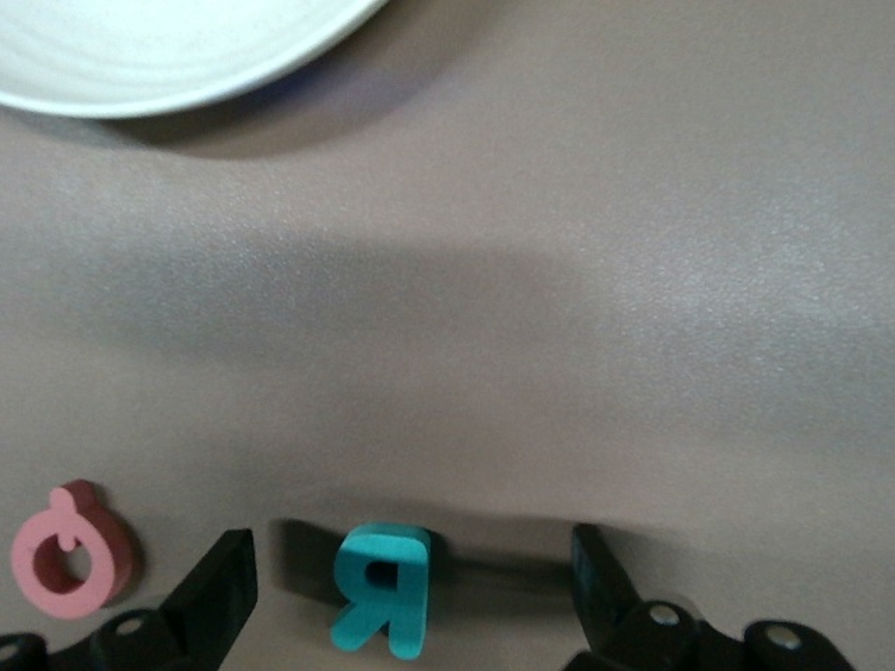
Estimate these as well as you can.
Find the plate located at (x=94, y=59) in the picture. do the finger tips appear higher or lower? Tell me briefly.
In the picture, the finger tips appear lower than the plate located at (x=94, y=59).

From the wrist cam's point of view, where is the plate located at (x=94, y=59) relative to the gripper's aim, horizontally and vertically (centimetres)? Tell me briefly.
About 8.4 cm left and 13.5 cm up.

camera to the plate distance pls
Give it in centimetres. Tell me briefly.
Estimated at 14.2 cm.

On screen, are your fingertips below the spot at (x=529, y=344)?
Yes.

